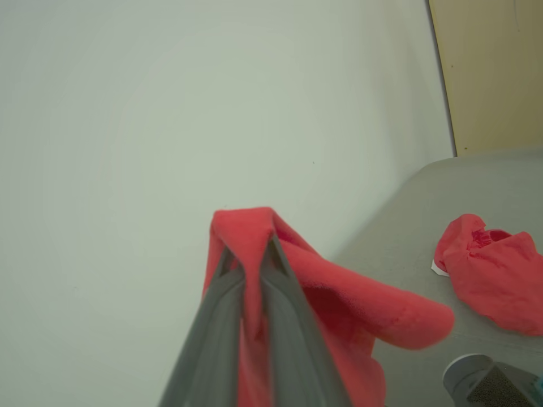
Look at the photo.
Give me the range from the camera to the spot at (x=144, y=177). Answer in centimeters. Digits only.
45.3
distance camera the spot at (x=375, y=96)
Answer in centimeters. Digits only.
100.7
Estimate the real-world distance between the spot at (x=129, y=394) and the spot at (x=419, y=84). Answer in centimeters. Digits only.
157.2
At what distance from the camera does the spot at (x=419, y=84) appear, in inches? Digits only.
52.3
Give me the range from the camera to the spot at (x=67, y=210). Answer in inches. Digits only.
14.8
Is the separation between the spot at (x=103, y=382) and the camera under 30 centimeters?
No.
